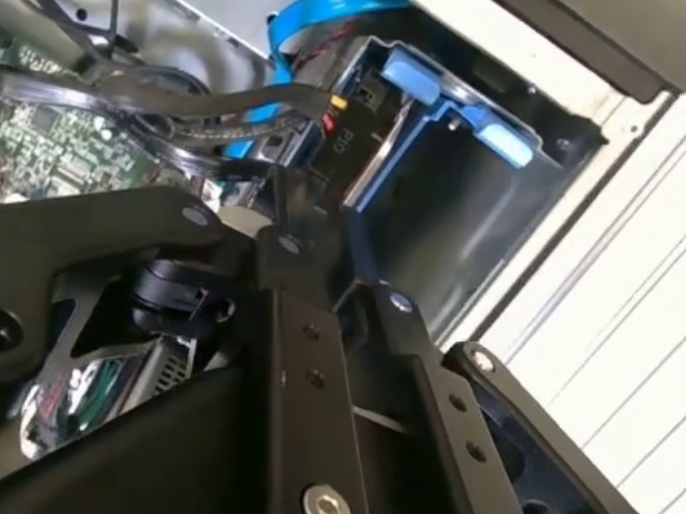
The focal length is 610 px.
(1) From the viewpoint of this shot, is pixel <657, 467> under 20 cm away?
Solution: No
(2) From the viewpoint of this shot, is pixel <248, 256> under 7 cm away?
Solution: No
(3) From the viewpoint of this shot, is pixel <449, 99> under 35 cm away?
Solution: Yes
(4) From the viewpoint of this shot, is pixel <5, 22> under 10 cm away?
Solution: No
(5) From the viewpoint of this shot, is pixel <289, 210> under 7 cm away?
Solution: No
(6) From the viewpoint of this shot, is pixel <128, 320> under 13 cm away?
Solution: Yes
